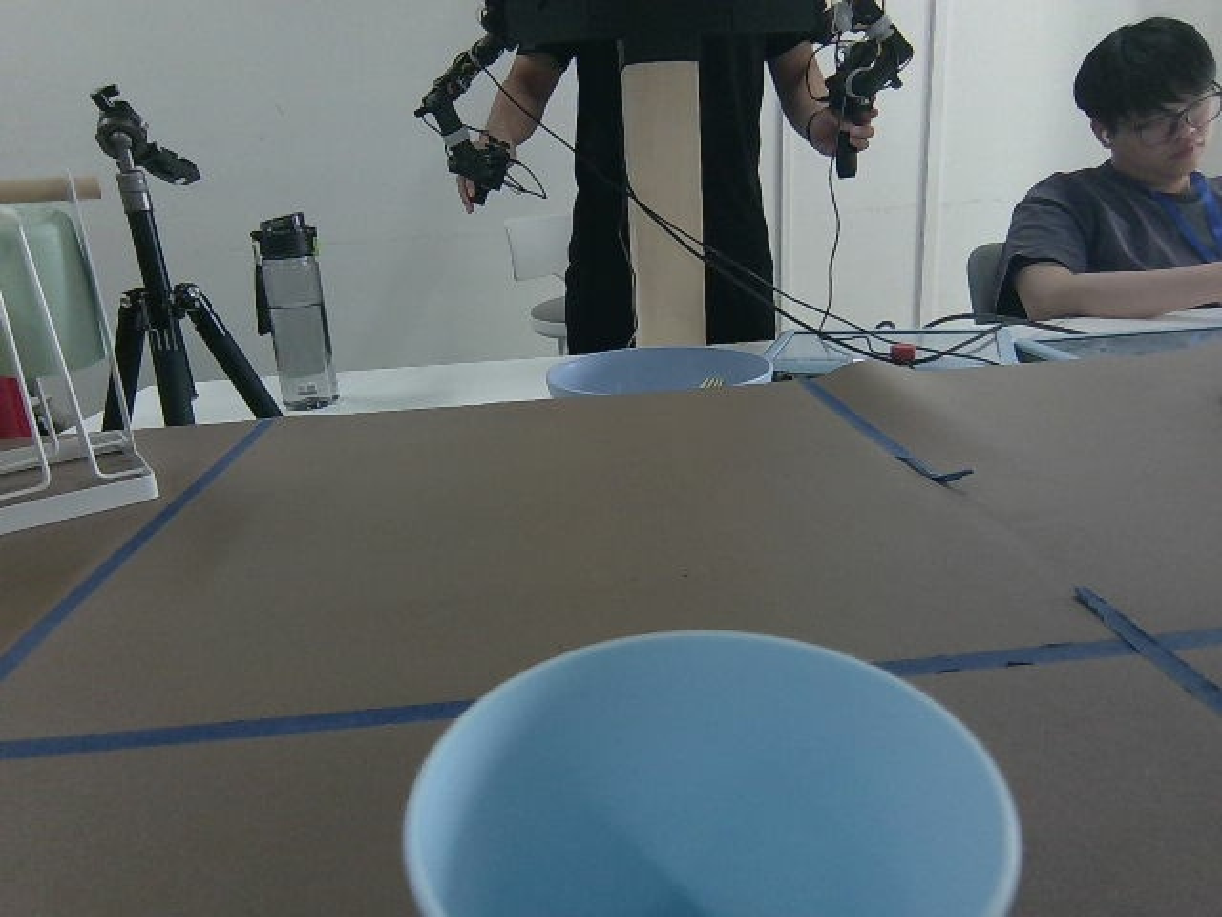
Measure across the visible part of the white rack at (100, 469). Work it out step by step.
Real size ≈ 18.3 cm
Edge pixels: (79, 180), (79, 514)
Size in pixels = 514 - 180 = 334 px
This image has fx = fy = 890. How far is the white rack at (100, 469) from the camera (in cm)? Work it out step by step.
Distance from the camera = focal length * real size / size in pixels = 890 * 18.3 / 334 = 48.8 cm
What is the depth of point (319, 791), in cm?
25.5
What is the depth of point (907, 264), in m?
2.575
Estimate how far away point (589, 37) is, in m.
1.127
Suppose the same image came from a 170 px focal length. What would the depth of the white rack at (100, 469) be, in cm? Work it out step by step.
Distance from the camera = focal length * real size / size in pixels = 170 * 18.3 / 334 = 9.3 cm
